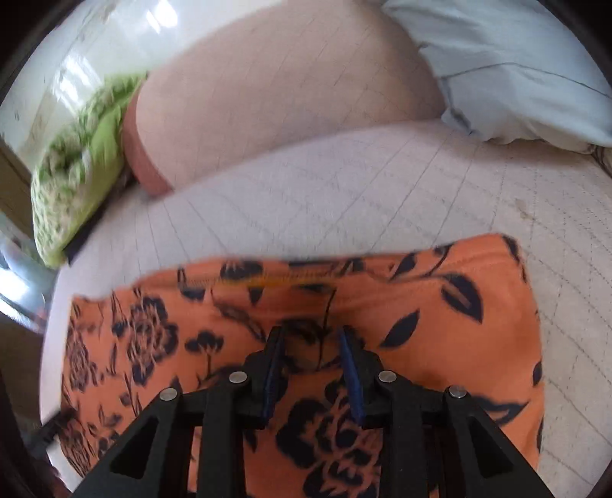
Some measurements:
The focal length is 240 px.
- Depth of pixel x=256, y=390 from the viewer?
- 7.2 centimeters
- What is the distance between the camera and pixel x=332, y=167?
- 20.6 centimeters
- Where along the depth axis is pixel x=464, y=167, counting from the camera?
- 15.2 centimeters
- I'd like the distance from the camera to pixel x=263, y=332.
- 12.1 centimeters
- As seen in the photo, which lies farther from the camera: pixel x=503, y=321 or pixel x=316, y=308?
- pixel x=316, y=308
